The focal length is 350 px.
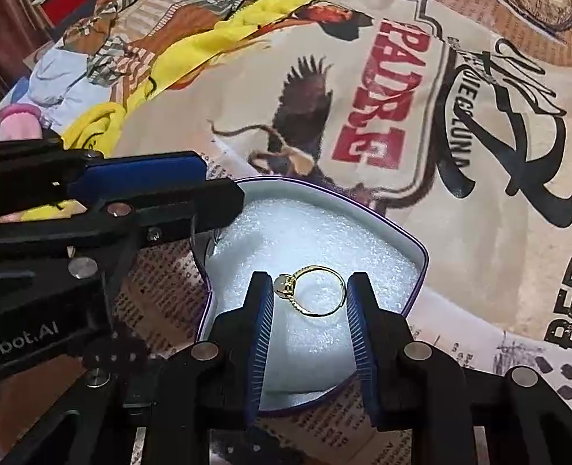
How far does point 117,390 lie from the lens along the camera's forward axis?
0.070 m

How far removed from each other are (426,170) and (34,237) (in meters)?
0.180

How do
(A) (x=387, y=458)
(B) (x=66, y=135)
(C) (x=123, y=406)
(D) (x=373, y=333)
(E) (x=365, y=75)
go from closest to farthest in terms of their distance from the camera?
(C) (x=123, y=406), (D) (x=373, y=333), (A) (x=387, y=458), (E) (x=365, y=75), (B) (x=66, y=135)

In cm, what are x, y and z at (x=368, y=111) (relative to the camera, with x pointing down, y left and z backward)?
(-7.1, -4.9, -19.9)

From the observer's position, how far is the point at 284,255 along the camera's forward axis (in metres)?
0.157

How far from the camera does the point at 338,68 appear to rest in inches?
8.10

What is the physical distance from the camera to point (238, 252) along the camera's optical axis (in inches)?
6.20

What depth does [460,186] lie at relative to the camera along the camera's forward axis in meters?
0.171

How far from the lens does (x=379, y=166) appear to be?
0.619 feet

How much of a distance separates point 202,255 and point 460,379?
11.5cm

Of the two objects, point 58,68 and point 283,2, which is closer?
point 283,2

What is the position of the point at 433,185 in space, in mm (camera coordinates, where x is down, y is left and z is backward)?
(-24, -78, -177)

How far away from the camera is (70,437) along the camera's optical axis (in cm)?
5.6

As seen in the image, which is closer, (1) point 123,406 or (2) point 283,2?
(1) point 123,406

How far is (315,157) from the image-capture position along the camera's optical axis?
198mm

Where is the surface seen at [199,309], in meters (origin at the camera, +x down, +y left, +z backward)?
(0.038, 0.043, -0.168)

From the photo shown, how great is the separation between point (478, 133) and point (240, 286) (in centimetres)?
15.3

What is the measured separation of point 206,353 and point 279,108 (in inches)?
6.09

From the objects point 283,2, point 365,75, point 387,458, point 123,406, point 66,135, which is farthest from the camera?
point 66,135

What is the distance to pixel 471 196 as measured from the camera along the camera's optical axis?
0.168m

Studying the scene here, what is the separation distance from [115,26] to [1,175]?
69.0 centimetres

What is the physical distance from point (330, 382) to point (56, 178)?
12.9cm

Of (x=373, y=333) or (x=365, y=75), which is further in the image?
(x=365, y=75)
